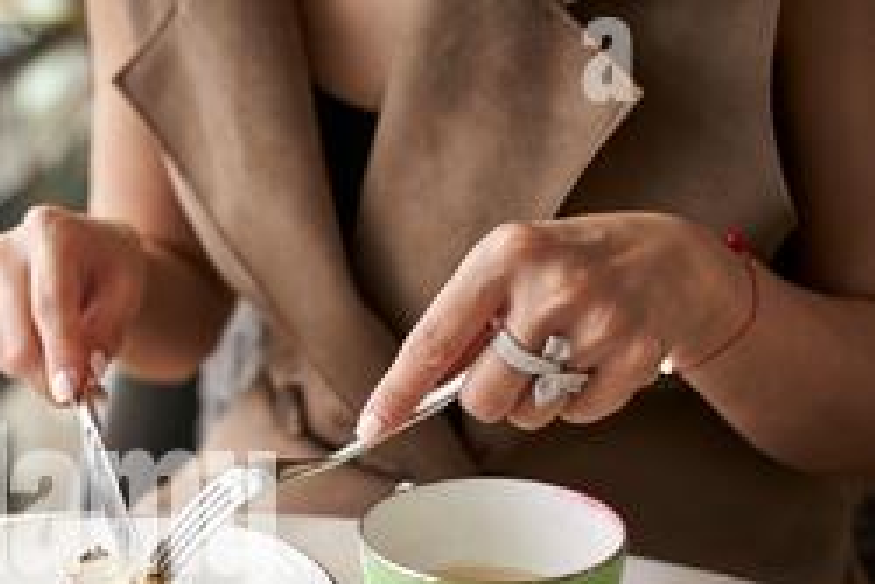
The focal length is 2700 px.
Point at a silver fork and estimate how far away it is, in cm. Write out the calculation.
Pixel: (260, 484)
Edge pixels: (138, 582), (467, 379)
Size in the image = sqrt((467 - 138)^2 + (582 - 379)^2) = 387 px
True size ≈ 16.7 cm
Depth = focal length * true size / size in the image = 2700 * 16.7 / 387 = 116.5 cm
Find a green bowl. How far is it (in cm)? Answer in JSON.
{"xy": [502, 564], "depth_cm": 116.8}
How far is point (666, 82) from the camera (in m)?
1.28
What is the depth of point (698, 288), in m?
1.15
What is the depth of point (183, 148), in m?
1.39
